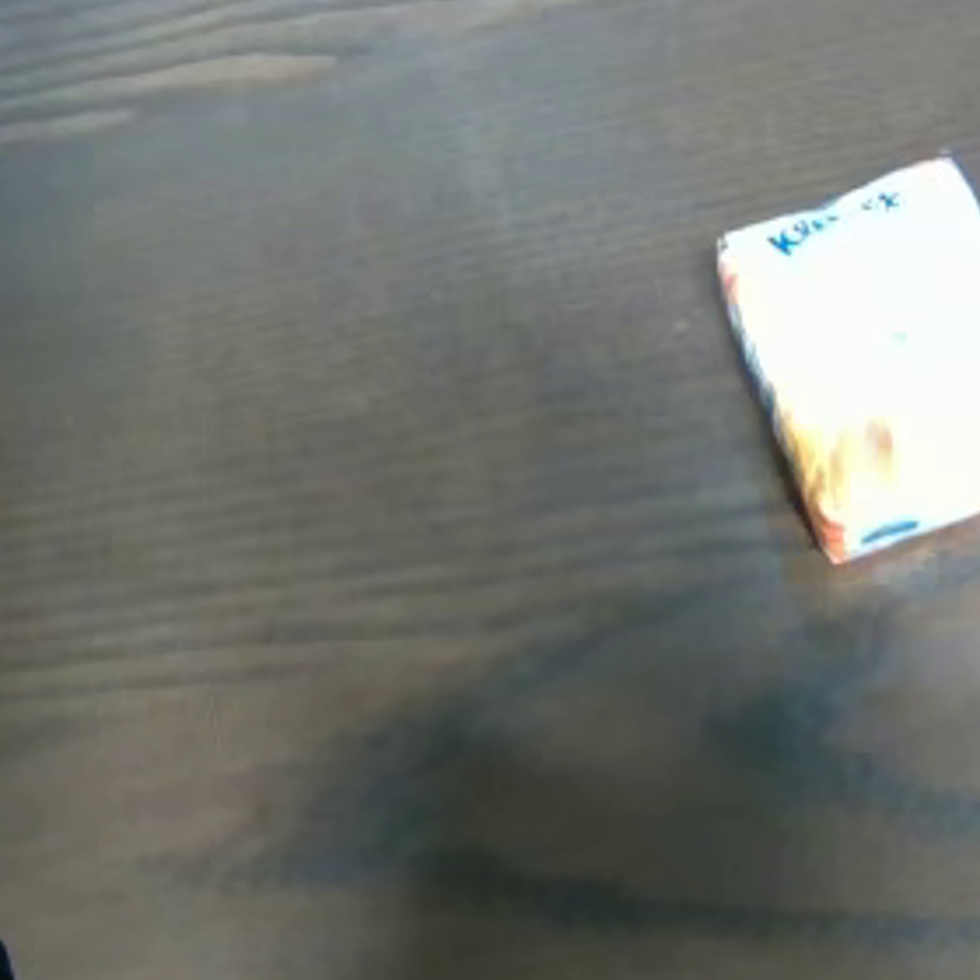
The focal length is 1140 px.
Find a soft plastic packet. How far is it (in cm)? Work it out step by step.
Pixel: (936, 428)
Opposite edges: (846, 198), (964, 516)
Size in the image = √((964 - 846)² + (516 - 198)²) = 339 px
True size ≈ 7.3 cm
Distance from the camera = focal length · true size / size in the image = 1140 · 7.3 / 339 = 24.5 cm
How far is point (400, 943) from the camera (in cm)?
22.9
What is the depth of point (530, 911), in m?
0.23
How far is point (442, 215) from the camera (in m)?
0.29
